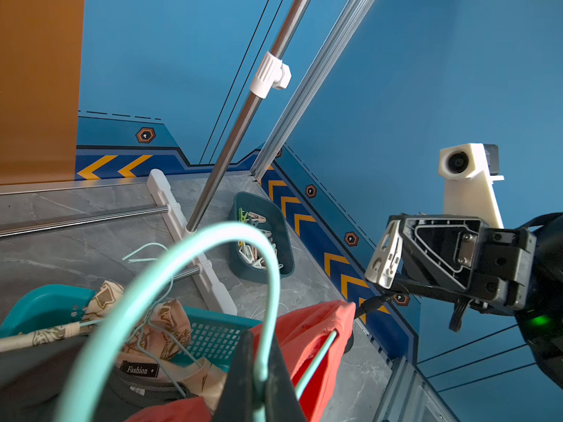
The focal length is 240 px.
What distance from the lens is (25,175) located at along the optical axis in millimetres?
432

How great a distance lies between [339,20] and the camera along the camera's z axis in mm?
667

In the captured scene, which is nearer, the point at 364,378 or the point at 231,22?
the point at 231,22

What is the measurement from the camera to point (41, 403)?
223 millimetres

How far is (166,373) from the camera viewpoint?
13.14 inches

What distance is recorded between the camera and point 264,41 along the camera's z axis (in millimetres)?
579

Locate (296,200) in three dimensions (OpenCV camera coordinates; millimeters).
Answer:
(47, -35, 884)

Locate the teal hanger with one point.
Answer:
[231,229]

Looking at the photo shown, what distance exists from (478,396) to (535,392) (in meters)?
0.11

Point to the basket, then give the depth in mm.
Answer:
[41,304], 265 mm

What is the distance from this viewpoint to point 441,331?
0.67m

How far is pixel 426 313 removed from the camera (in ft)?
2.24

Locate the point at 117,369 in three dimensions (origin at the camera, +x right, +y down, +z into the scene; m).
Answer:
(-0.215, 0.195, 0.299)

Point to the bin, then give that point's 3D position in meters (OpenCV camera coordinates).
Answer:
(249, 202), at (-0.100, -0.025, 0.722)

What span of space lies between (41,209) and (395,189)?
2.648ft

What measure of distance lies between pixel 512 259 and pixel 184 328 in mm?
383

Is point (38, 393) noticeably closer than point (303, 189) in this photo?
Yes

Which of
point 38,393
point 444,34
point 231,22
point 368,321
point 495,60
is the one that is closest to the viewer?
point 38,393

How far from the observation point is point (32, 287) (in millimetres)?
342

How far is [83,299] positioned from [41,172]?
0.34m
